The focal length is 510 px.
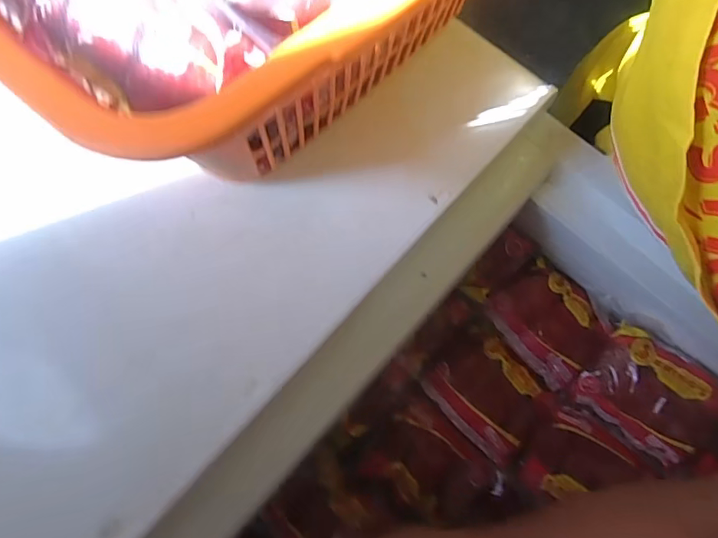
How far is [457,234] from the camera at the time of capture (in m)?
0.448

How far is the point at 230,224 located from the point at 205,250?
27mm

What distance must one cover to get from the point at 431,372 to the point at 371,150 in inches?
9.82

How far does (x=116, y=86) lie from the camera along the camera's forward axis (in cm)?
29.9

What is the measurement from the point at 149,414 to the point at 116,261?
11.8 centimetres

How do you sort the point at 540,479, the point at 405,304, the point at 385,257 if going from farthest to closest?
the point at 540,479 → the point at 405,304 → the point at 385,257

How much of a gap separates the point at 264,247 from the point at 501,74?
0.827 feet

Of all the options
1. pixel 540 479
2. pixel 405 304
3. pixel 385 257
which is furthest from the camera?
pixel 540 479

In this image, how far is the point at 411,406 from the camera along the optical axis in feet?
1.737

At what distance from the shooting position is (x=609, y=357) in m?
0.498

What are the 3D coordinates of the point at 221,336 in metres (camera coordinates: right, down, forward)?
(-0.099, 0.048, 0.394)

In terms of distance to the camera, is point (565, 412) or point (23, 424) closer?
point (23, 424)

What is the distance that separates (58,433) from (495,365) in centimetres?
38.3

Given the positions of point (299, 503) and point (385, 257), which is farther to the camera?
point (299, 503)

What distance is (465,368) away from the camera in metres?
0.538

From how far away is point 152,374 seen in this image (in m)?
0.397

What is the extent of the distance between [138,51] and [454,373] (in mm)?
406

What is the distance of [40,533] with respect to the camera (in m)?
0.377

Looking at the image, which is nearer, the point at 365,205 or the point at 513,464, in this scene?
the point at 365,205

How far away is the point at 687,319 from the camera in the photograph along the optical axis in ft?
1.471

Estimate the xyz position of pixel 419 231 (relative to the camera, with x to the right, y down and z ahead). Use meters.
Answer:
(0.050, -0.031, 0.396)

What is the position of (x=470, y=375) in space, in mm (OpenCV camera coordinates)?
(121, 111, 534)

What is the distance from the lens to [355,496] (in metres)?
0.527
